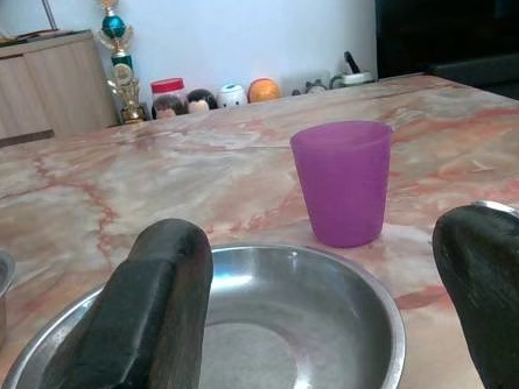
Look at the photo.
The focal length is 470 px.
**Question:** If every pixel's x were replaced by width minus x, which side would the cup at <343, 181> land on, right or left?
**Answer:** left

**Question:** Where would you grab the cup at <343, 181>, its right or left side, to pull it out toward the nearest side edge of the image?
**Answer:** right

